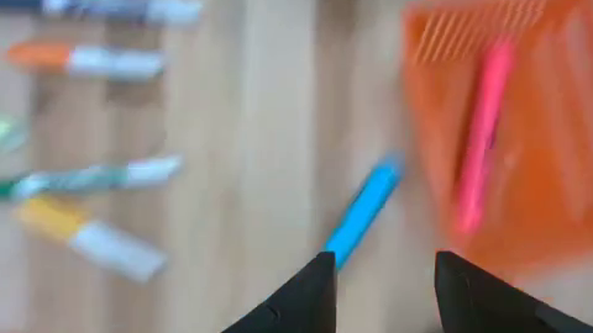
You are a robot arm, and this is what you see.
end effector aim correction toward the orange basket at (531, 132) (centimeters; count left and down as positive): -11.2, -0.2
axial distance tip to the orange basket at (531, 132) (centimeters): 16.9
